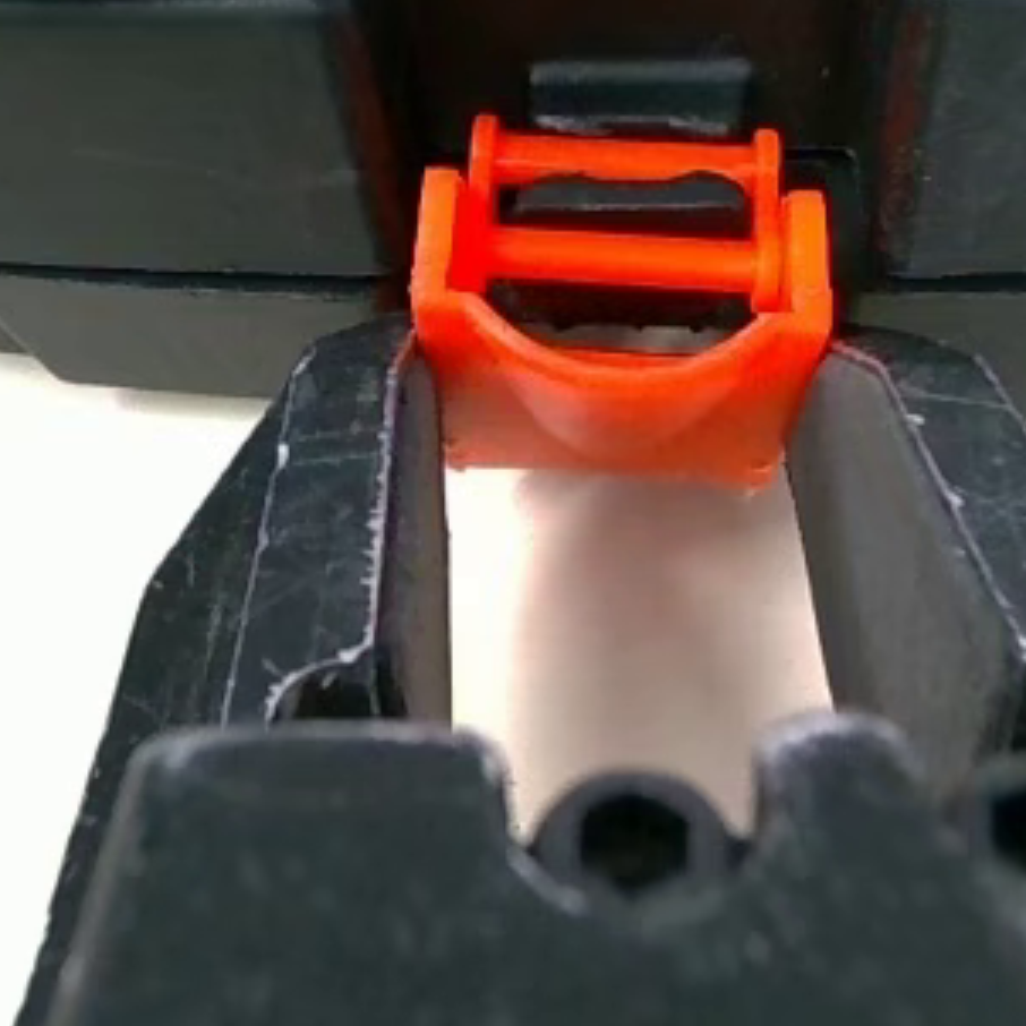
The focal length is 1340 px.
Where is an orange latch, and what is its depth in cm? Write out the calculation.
Position in the image: (704, 416)
Opposite edges: (411, 290), (829, 311)
Size in pixels = √((829 − 411)² + (311 − 290)²) = 419 px
Physical size ≈ 2.9 cm
Depth = focal length × physical size / size in pixels = 1340 × 2.9 / 419 = 9.3 cm
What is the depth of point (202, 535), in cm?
7.2
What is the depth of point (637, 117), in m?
0.098
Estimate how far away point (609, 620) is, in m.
0.127
